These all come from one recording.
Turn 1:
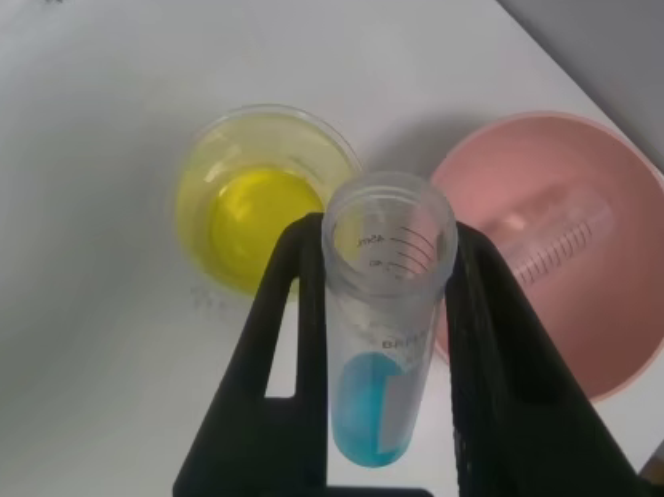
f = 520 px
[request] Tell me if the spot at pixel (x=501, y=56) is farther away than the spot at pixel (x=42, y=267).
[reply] yes
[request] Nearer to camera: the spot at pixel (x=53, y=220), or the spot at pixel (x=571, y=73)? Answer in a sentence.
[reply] The spot at pixel (x=53, y=220) is nearer.
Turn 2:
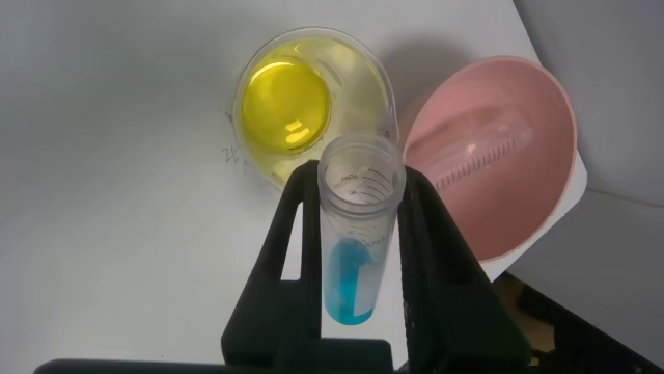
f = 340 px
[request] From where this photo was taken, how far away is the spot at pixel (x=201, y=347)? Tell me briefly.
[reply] Estimated at 29.2 cm.
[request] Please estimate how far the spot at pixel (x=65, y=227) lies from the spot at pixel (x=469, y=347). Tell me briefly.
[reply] ~27.6 cm
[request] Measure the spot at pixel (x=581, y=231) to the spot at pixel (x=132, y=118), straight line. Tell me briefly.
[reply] ~53.9 cm
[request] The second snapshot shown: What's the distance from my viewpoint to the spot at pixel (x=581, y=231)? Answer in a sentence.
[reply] Its depth is about 45.4 cm.
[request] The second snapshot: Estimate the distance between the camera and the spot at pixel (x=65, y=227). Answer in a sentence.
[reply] I'd say 23.7 cm.
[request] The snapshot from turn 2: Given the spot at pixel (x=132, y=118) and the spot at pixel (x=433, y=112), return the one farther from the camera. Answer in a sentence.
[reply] My answer is the spot at pixel (x=433, y=112).
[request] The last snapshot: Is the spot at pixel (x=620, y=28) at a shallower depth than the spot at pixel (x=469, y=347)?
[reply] no
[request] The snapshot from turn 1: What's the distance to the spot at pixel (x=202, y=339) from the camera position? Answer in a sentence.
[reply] I'd say 29.8 cm.
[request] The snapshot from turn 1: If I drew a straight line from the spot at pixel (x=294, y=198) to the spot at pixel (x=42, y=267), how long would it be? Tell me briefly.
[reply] Just about 14.5 cm.
